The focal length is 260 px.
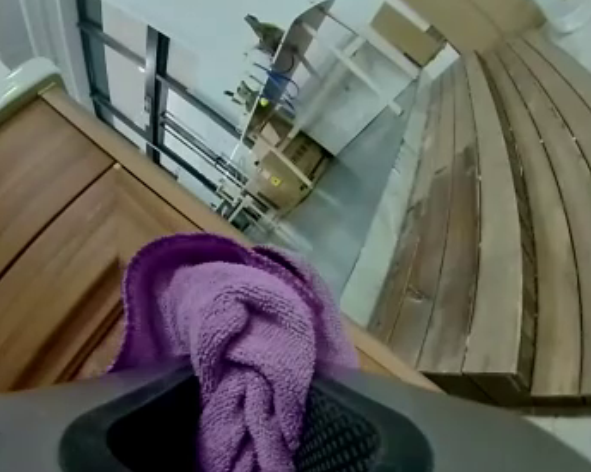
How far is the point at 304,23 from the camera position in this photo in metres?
1.193

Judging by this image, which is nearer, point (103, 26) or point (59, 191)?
point (59, 191)

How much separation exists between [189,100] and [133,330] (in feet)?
12.649

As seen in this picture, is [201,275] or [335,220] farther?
[335,220]

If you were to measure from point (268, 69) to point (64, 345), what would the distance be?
5.512 feet

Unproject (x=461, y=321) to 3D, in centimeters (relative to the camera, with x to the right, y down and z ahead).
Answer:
(29.5, 14.9, 42.1)

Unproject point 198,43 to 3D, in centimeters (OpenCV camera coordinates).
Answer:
(-91.1, -195.2, 212.7)

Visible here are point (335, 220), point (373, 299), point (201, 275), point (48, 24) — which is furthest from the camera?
point (48, 24)

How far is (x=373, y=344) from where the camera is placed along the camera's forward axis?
14.8 centimetres

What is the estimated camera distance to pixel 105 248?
94mm

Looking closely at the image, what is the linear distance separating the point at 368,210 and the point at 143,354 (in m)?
0.836

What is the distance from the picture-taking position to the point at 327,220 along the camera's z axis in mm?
1212

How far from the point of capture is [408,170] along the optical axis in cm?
94.0

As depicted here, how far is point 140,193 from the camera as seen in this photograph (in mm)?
108

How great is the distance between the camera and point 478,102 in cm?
84.5

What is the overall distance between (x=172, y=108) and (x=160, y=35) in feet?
3.942

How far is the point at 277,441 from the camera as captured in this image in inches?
2.73

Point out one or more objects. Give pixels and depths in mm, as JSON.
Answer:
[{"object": "purple cloth", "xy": [241, 354], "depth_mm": 70}]
